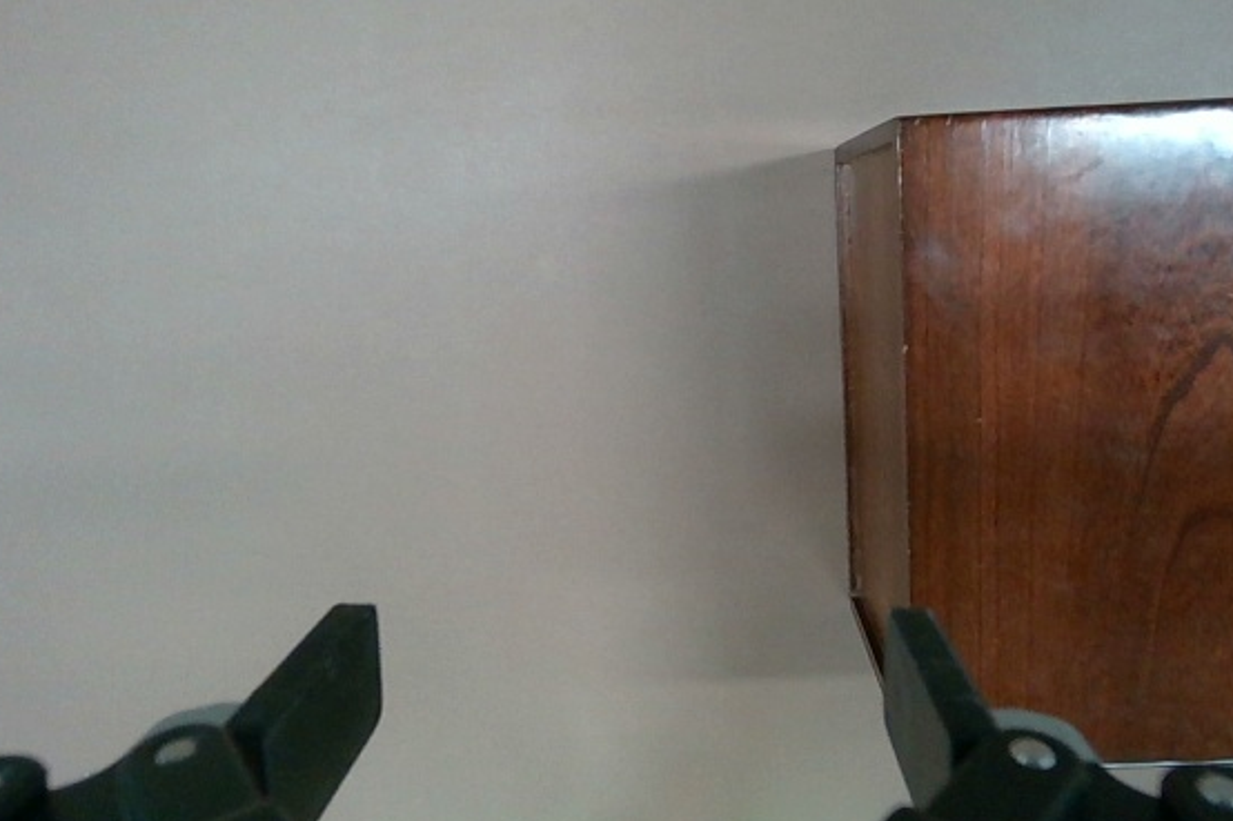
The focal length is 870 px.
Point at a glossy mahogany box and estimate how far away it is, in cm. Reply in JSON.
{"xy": [1116, 312], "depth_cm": 42.1}
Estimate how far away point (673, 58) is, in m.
0.613
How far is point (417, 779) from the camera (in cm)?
68.8
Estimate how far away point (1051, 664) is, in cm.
44.4
